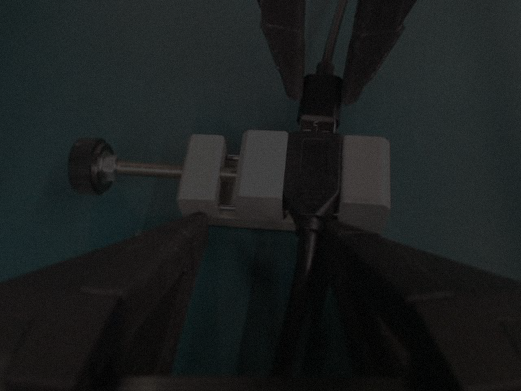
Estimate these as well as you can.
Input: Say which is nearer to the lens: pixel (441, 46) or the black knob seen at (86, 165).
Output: Closer: the black knob seen at (86, 165)
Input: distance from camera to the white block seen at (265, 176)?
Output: About 15.5 centimeters from the camera.
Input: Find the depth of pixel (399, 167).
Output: About 16.4 centimeters from the camera.
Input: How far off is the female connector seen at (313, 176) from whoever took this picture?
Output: That's 15.3 centimeters.
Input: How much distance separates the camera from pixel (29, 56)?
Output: 19.8 centimeters, roughly.
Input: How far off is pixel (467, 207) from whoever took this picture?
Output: It's 15.7 centimeters away.
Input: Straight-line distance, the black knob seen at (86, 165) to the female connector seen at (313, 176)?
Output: The distance is about 6.5 centimeters.
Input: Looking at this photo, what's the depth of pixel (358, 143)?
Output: Estimated at 15.6 centimeters.
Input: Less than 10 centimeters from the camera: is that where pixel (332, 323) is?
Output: no
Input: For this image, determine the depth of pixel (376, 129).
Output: About 17.2 centimeters.
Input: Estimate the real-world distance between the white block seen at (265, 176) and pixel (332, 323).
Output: roughly 4.8 centimeters
